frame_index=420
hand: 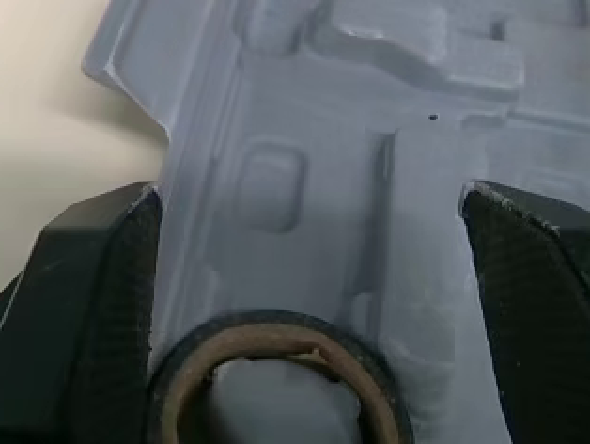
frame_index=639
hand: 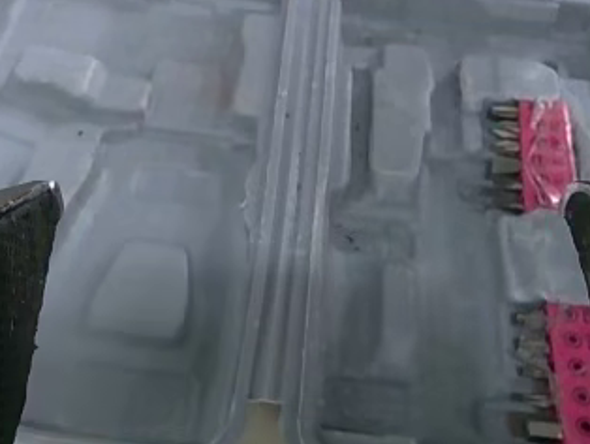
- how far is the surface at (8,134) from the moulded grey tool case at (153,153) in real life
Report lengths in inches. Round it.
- Around 2 in.
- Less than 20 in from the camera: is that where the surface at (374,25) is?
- Yes.
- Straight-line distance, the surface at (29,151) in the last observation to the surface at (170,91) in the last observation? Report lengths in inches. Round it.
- Around 2 in.
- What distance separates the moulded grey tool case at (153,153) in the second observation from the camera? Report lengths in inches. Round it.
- Around 9 in.
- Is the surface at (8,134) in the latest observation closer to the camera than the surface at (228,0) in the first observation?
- No.
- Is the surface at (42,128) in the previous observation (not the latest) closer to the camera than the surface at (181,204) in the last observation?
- Yes.
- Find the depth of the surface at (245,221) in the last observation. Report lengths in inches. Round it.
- Around 9 in.
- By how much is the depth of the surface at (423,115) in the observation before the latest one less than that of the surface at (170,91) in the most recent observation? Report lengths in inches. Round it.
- 3 in.
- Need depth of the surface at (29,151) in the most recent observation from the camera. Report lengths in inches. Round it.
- Around 9 in.
